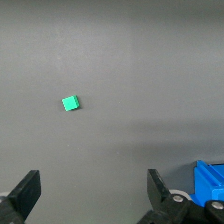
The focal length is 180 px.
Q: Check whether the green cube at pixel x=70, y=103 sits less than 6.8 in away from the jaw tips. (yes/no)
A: no
